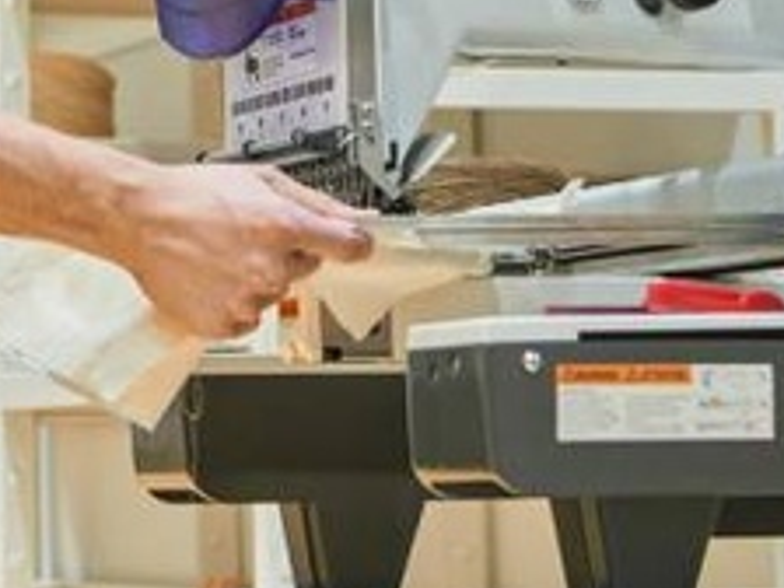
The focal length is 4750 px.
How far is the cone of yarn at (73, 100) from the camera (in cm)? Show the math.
Endpoints: (72, 53), (72, 135)
True size ≈ 9.1 cm
Size in pixels = 135 − 53 = 82 px
Distance = focal length × true size / size in pixels = 4750 × 9.1 / 82 = 527.1 cm
